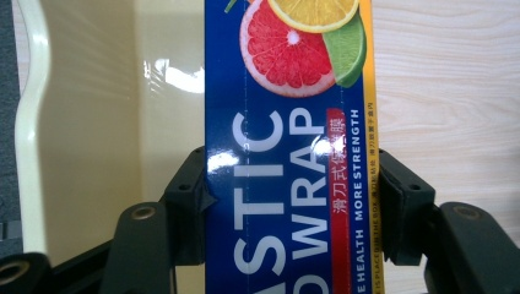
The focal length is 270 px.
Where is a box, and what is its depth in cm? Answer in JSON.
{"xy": [293, 234], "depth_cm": 7.9}
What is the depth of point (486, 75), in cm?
34.8
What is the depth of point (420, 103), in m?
0.335
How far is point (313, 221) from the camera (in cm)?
7.9
